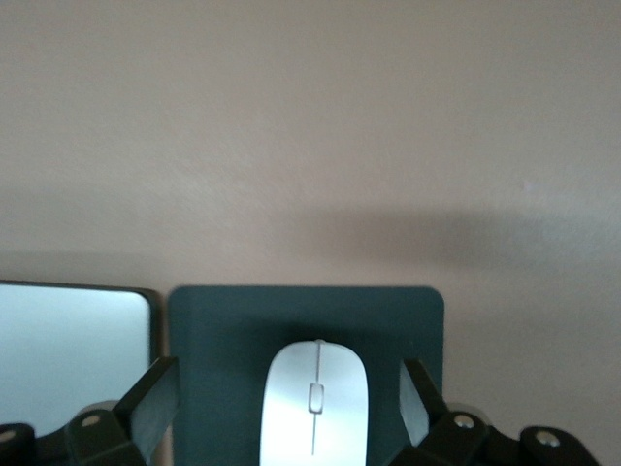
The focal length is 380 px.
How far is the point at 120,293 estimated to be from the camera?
0.701ft

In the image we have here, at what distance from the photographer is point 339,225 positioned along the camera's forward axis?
21.7 centimetres

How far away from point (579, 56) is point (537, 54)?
23mm

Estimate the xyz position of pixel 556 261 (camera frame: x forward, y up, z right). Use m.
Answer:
(0.212, -0.014, 0.138)

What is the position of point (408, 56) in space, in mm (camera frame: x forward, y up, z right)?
(210, 101, 54)

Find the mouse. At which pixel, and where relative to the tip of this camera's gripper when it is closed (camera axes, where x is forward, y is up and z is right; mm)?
[315,404], offset (40, -29, 12)

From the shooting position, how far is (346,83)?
0.698 feet

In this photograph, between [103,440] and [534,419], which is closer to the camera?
[103,440]

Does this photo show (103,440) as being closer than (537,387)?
Yes

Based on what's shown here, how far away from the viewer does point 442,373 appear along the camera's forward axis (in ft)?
0.717

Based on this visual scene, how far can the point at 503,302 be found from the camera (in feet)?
0.703

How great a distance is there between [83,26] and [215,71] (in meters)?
0.083

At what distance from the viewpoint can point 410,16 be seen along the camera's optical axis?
0.687 ft

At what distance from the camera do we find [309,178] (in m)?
0.216

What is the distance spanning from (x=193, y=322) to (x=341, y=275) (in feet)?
0.303

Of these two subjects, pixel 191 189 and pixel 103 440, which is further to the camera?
pixel 191 189

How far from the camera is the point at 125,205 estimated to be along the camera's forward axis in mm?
222

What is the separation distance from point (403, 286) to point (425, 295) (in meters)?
0.014
